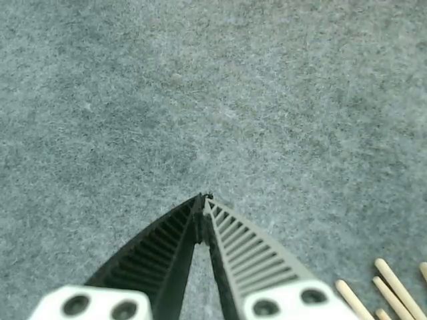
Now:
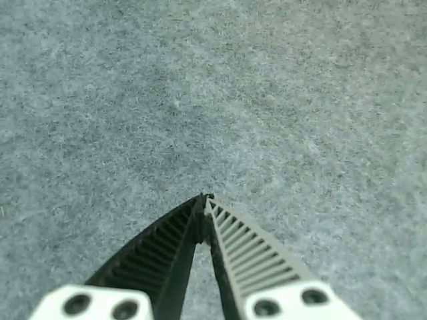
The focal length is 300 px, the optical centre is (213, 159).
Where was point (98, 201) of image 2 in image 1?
[35, 221]
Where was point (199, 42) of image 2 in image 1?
[96, 39]
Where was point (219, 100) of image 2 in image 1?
[129, 91]
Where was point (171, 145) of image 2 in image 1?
[92, 148]
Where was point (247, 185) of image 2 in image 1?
[175, 167]
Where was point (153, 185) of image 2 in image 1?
[84, 192]
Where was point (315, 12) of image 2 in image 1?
out of view
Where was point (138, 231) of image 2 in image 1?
[80, 239]
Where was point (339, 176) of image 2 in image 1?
[260, 134]
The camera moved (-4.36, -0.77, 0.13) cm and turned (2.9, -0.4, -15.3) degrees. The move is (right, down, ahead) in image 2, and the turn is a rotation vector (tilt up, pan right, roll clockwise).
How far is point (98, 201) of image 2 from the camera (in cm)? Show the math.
Match in image 1: (35, 221)
Lens distortion: small
With the camera's turn undone = (35, 221) rotated by (-2.9, 0.4, 15.3) degrees = (24, 187)
Parallax in x = 24 - 98 = -74 px
Pixels from centre = 24 - 213 = -189 px
Depth = (focal length × move right - pixels from centre × move ahead) / parallax = (300 × (-4.36) - (-189) × 0.13) / (-74) = (-1308 - (-24.57)) / (-74) = -1283.43 / (-74) = 17.3 cm
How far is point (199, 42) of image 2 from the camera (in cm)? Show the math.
Match in image 1: (96, 39)
Lens distortion: small
With the camera's turn undone = (96, 39) rotated by (-2.9, 0.4, 15.3) degrees = (134, 31)
Parallax in x = 134 - 199 = -65 px
Pixels from centre = 134 - 213 = -79 px
Depth = (focal length × move right - pixels from centre × move ahead) / parallax = (300 × (-4.36) - (-79) × 0.13) / (-65) = (-1308 - (-10.27)) / (-65) = -1297.73 / (-65) = 20.0 cm
